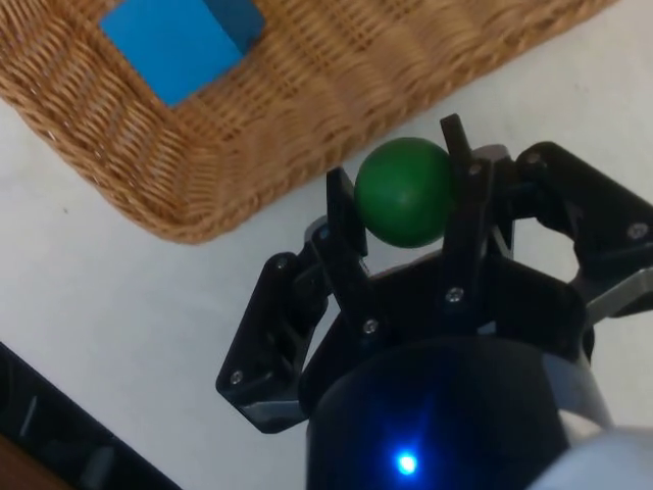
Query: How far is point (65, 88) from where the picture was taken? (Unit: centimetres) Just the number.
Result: 33.8
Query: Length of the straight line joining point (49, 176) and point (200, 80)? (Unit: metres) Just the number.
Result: 0.187
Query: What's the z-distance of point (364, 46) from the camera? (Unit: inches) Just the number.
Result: 13.1
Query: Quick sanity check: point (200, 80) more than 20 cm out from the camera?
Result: Yes.
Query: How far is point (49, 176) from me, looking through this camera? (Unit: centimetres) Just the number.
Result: 42.8
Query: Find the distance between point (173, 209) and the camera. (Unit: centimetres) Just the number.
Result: 36.3
